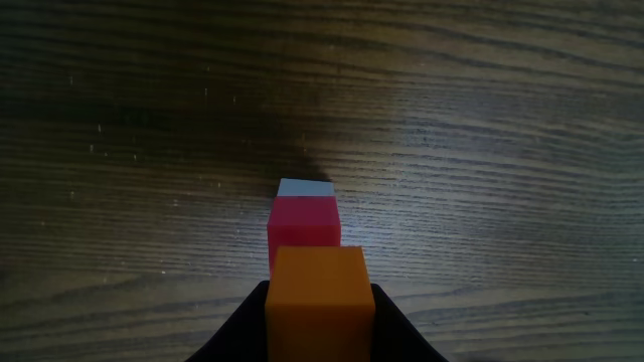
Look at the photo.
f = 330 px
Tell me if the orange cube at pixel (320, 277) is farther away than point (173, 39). no
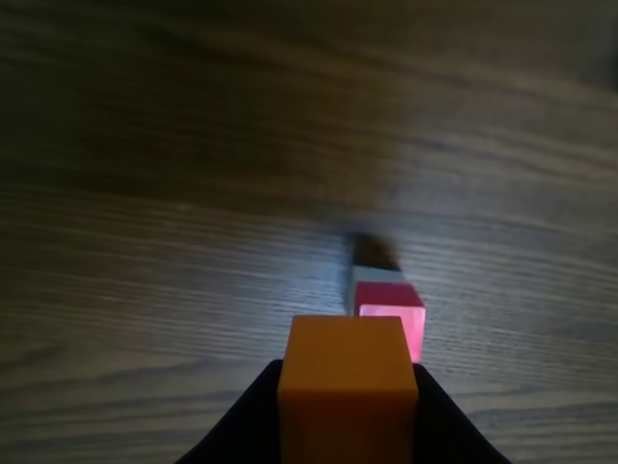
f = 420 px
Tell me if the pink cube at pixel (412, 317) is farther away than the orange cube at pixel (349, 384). yes
